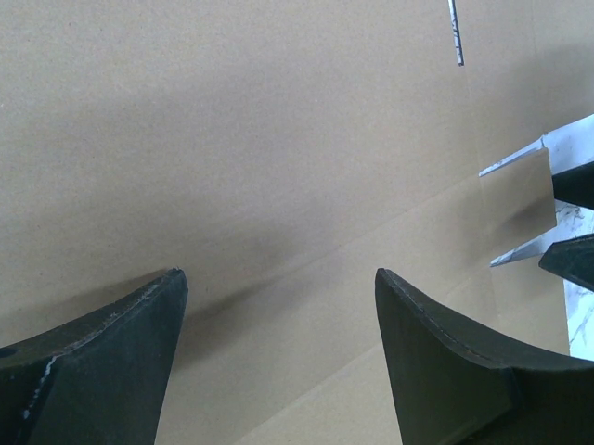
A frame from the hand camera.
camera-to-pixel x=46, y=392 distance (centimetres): 7
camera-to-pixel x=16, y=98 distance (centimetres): 12
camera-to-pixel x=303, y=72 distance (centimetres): 17
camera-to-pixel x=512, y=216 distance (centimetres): 25
